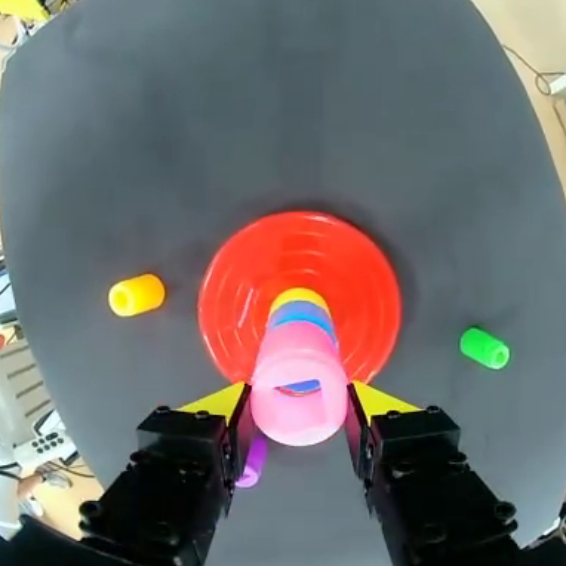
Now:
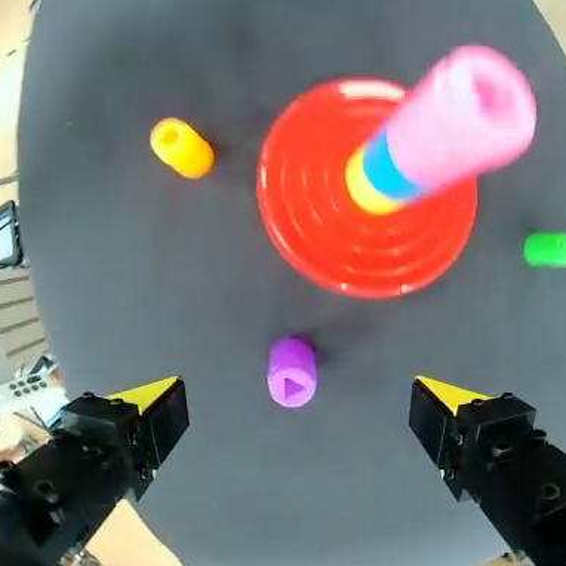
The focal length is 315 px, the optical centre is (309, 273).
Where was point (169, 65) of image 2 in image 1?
[115, 197]
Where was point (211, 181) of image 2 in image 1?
[163, 314]
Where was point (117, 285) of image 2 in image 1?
[109, 390]
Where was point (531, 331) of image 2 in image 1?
[467, 411]
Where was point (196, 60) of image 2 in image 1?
[137, 191]
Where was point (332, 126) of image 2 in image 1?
[256, 272]
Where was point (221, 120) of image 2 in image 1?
[166, 258]
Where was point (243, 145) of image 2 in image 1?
[187, 283]
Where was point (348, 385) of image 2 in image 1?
[297, 463]
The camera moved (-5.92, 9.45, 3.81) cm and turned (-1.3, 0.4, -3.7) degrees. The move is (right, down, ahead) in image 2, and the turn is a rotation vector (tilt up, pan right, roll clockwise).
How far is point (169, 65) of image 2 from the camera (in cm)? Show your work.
Same point in image 1: (115, 197)
Lens distortion: too large to triangulate
Depth by eye ≈ 21.5 cm
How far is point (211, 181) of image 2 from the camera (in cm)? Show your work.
Same point in image 1: (163, 314)
Lens distortion: too large to triangulate
Depth by eye ≈ 22.7 cm
